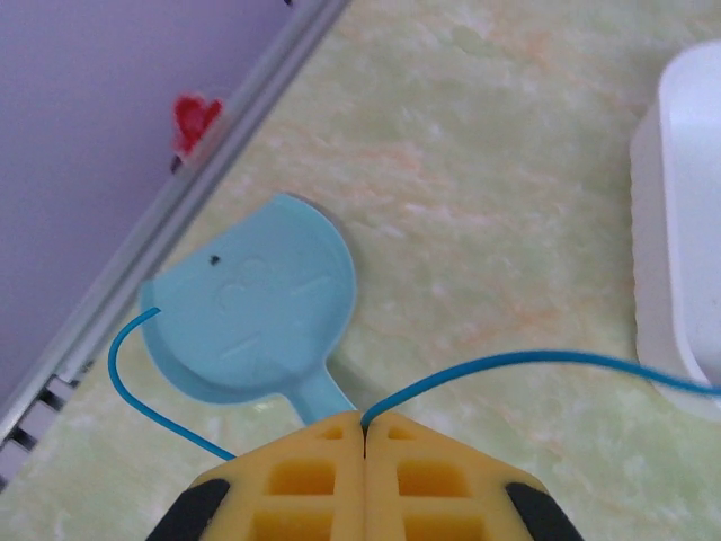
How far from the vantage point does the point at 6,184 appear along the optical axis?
0.278 metres

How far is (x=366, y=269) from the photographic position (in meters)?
0.316

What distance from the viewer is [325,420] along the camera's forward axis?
84 millimetres

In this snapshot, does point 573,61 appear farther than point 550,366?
Yes

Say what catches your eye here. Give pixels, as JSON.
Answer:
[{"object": "blue cable", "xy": [507, 363]}]

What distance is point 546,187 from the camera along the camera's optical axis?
328mm

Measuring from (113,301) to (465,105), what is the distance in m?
0.325

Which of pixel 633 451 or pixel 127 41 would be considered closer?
pixel 633 451

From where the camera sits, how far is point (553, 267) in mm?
307

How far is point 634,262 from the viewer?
293 mm

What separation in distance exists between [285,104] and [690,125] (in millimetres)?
313

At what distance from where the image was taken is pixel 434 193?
1.093 ft

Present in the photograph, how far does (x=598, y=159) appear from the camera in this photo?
1.095 ft

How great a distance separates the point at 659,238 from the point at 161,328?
0.321m

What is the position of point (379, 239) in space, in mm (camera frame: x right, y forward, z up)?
(13, 323, 22)

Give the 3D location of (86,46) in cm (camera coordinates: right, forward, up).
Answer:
(-17.9, 28.5, 14.5)

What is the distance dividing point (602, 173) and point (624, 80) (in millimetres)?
92
